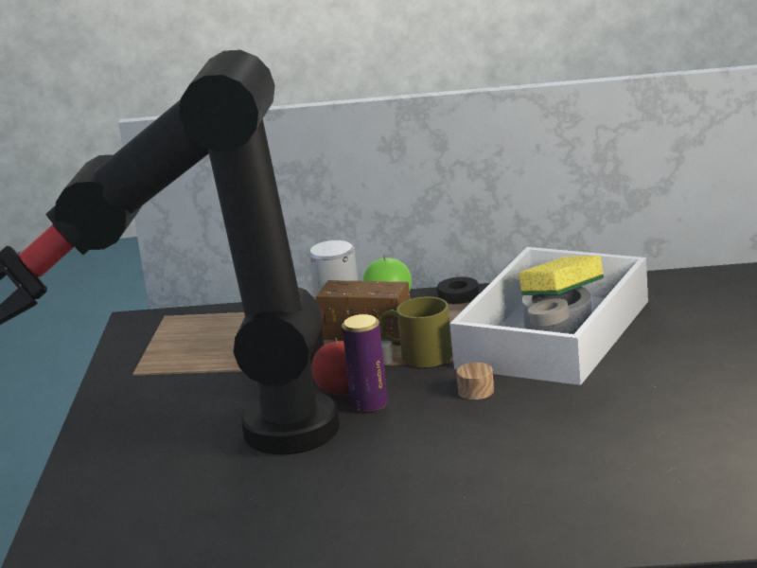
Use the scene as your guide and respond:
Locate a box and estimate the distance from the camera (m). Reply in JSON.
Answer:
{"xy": [359, 302], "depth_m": 2.711}

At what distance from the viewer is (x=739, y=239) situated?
321.2 cm

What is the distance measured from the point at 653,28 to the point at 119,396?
9.927ft

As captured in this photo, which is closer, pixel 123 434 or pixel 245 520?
pixel 245 520

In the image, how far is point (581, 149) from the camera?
10.352 feet

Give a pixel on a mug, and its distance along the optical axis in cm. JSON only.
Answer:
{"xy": [421, 331], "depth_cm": 260.6}

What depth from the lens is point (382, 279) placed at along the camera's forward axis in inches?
110.71

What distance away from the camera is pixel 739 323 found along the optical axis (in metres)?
2.667

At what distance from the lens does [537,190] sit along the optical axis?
3190 millimetres

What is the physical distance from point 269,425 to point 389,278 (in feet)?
1.507

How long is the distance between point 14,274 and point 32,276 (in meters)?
0.027

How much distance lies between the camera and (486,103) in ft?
10.265

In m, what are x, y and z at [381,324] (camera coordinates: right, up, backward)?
(0.005, -0.061, -2.667)

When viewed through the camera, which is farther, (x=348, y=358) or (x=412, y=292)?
(x=412, y=292)

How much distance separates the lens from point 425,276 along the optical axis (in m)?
3.265

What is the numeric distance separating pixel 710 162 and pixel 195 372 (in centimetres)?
104.9

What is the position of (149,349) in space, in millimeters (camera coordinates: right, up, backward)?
(-363, -104, -2789)

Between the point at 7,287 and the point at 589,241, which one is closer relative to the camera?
the point at 589,241

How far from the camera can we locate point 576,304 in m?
2.667
